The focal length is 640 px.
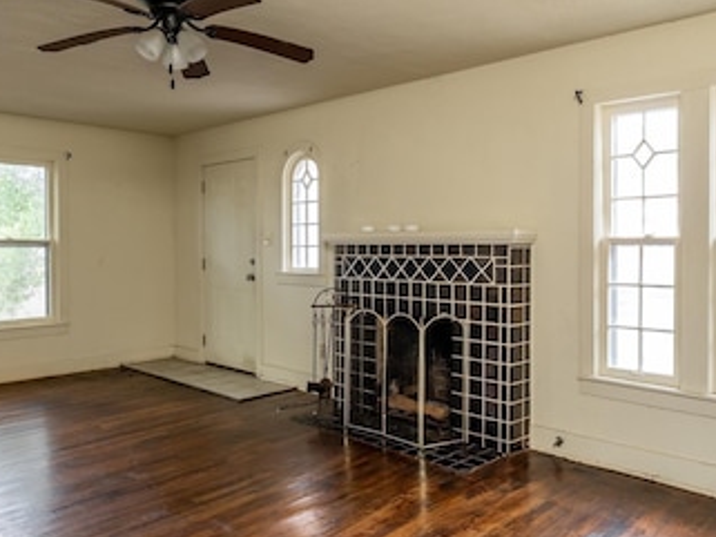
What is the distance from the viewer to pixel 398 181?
15.9ft

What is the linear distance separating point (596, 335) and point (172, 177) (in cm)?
512

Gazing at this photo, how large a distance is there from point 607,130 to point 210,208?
4.33m

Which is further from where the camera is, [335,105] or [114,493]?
[335,105]

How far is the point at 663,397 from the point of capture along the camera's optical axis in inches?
135

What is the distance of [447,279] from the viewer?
4193 millimetres

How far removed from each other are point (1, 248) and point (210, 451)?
10.9 ft

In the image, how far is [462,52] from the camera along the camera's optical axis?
13.0 ft

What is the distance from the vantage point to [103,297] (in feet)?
22.2

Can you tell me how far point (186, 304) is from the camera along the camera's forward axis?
7.18 meters

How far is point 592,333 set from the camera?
3.75 m

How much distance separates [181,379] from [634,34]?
478 centimetres

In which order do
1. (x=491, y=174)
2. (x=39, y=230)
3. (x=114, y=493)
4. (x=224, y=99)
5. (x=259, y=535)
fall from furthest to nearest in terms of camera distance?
(x=39, y=230)
(x=224, y=99)
(x=491, y=174)
(x=114, y=493)
(x=259, y=535)

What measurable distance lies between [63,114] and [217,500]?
419cm

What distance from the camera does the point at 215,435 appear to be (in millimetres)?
4481

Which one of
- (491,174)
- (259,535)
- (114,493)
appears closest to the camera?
(259,535)

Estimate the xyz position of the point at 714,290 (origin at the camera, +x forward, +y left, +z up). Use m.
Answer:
(3.28, -1.89, -0.12)

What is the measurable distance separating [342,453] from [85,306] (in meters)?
3.76

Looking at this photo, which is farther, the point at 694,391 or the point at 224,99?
the point at 224,99

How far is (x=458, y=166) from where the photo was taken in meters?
4.42

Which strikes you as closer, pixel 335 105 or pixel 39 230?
pixel 335 105

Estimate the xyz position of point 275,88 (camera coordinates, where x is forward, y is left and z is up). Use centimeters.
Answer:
(492, 62, 139)

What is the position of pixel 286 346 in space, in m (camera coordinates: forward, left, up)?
(5.94, 0.64, -0.71)
